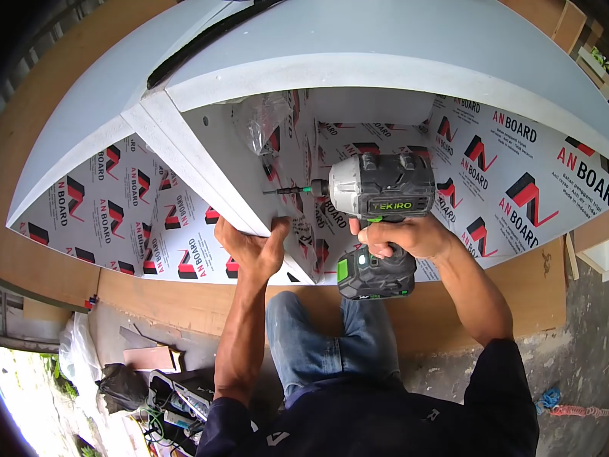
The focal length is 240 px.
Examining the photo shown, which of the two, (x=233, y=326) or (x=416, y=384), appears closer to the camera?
(x=233, y=326)

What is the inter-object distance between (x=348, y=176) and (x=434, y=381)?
0.889 m

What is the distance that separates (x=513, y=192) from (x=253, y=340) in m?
0.614

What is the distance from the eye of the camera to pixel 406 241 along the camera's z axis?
231 millimetres

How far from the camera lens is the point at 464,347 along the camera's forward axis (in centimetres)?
67.6

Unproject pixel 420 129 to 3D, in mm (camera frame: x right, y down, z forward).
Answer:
(509, -457, 898)

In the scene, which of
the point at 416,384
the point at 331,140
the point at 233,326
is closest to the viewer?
the point at 233,326

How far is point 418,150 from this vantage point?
33.30 inches

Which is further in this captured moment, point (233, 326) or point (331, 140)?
point (331, 140)

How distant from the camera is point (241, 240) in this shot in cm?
27.2

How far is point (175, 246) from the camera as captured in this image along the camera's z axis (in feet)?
2.892

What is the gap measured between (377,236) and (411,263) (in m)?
0.106

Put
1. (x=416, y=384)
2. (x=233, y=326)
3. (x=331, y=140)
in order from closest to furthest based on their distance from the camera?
1. (x=233, y=326)
2. (x=416, y=384)
3. (x=331, y=140)

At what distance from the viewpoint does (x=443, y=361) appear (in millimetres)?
680

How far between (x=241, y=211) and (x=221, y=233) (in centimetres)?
7.0

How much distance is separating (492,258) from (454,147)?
1.334ft

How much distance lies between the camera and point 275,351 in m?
0.585

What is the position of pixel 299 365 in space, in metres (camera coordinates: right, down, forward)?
(-0.020, 0.347, 0.527)

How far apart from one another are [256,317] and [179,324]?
2.388 feet

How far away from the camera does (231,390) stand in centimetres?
30.2

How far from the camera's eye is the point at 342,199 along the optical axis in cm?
21.5

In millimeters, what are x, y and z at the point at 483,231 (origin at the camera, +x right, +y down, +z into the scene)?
(493, 0, 516)
